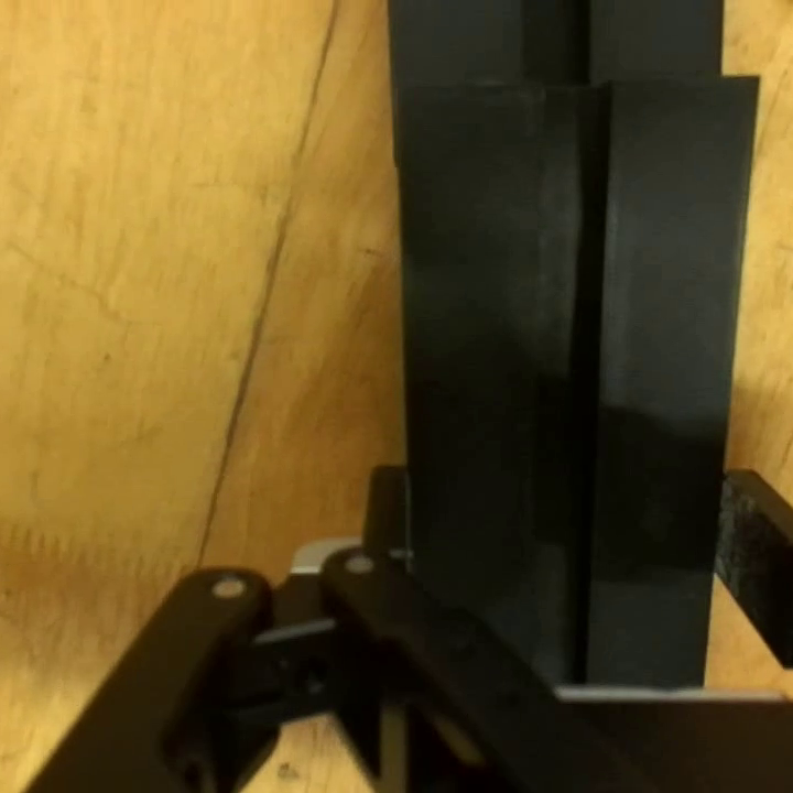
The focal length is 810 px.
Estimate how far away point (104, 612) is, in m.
0.188
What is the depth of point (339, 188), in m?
0.171
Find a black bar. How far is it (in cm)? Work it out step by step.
Location: (681, 119)
Edge pixels: (600, 375), (730, 384)
Span in pixels = sqrt((730 - 600)^2 + (384 - 375)^2) = 130 px
True span: about 2.5 cm
Distance = focal length * true span / span in pixels = 810 * 2.5 / 130 = 15.6 cm
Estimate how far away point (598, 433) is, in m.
0.157
